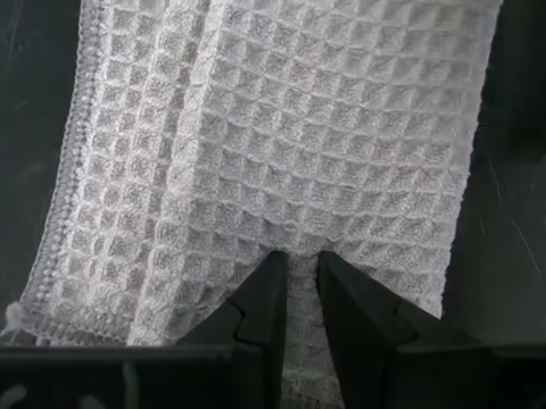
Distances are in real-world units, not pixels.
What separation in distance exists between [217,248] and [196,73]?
0.047 m

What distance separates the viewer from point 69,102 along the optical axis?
98 millimetres

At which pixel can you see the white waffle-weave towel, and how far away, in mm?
[280, 148], 100 mm

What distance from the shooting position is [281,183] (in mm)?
100

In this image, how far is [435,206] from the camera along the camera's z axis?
98mm

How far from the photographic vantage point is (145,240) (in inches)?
3.83

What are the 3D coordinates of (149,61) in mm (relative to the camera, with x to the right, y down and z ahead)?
(-33, -38, 98)

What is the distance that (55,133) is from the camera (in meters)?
0.098

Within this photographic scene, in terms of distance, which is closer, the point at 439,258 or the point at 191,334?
the point at 191,334

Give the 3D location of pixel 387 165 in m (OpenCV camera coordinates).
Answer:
(0.031, -0.011, 0.099)

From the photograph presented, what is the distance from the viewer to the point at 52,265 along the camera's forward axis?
0.316 ft

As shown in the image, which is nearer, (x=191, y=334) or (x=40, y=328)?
(x=191, y=334)

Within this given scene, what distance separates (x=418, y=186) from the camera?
9.8 cm

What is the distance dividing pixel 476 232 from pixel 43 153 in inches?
4.63

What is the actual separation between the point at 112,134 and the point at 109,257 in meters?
0.033

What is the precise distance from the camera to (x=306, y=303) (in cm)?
9.9

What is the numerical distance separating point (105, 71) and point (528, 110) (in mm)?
114
